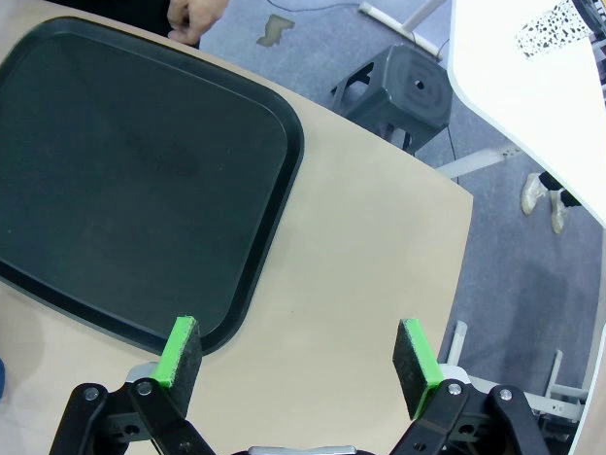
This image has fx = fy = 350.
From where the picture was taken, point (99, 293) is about 27.1 cm away.
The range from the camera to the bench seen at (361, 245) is 36.3 cm.
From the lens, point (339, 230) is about 35.6 cm away.
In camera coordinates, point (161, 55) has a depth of 30.8 cm.
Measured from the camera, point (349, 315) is 34.9 cm away.
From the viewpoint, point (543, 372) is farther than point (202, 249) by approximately 127.1 cm.
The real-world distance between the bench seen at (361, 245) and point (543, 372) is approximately 197.9 cm.
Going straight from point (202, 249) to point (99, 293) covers 10.3 cm.
